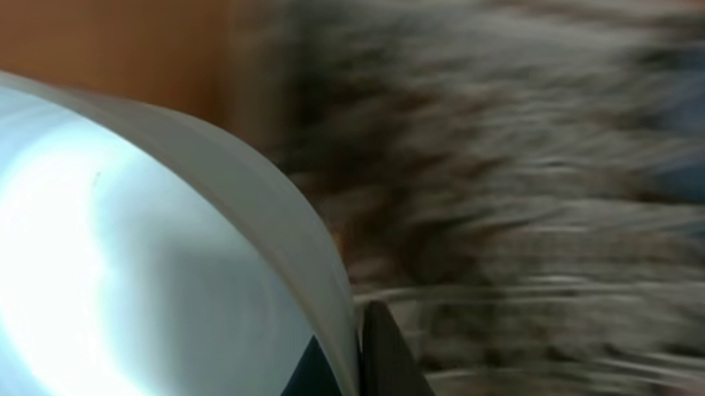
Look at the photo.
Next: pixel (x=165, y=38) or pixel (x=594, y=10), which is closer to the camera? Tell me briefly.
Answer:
Between pixel (x=165, y=38) and pixel (x=594, y=10), the one closer to the camera is pixel (x=165, y=38).
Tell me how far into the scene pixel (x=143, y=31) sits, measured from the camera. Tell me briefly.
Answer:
The depth of pixel (x=143, y=31) is 13.1 inches.
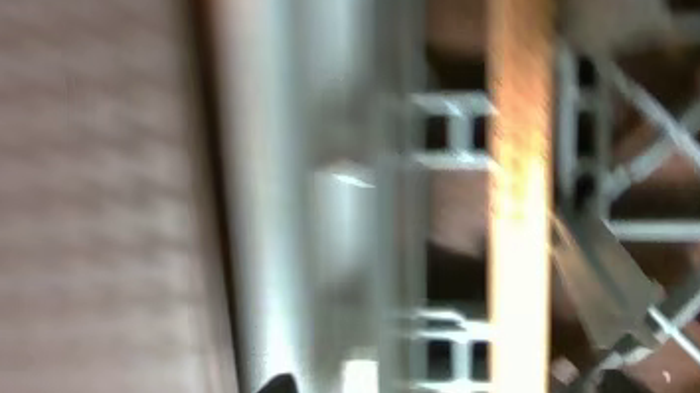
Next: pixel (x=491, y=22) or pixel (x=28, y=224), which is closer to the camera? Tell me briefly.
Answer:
Between pixel (x=491, y=22) and pixel (x=28, y=224), the one closer to the camera is pixel (x=491, y=22).
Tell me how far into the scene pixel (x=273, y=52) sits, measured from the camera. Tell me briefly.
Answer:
The depth of pixel (x=273, y=52) is 7.8 inches.
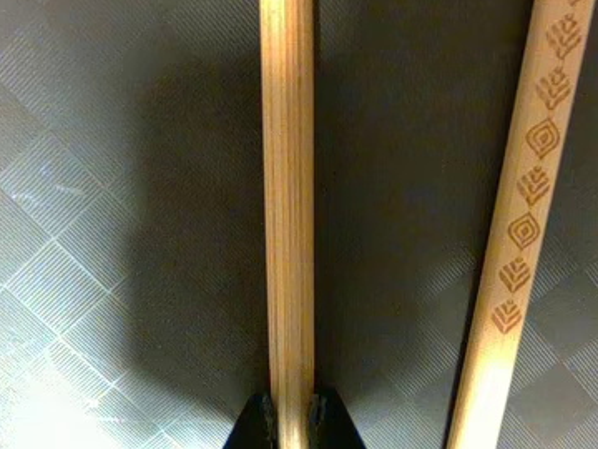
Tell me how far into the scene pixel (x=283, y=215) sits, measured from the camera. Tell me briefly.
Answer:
The depth of pixel (x=283, y=215) is 3.3 inches.
